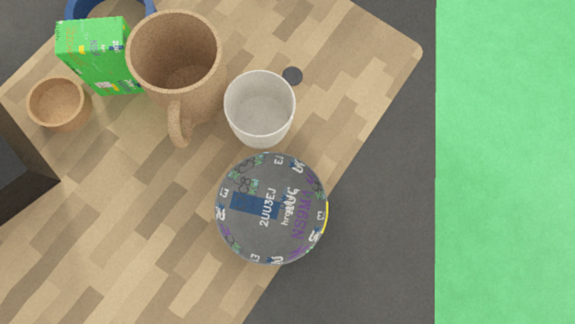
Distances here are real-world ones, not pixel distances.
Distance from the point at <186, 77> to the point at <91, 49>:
10.2cm
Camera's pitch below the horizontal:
76 degrees
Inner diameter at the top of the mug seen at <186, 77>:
7.3cm
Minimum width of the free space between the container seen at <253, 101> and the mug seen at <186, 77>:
0.6cm
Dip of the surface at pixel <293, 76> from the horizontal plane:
0 degrees
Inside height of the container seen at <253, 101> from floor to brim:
4.9cm
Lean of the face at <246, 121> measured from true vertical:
90 degrees
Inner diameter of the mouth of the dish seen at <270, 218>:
10.4cm
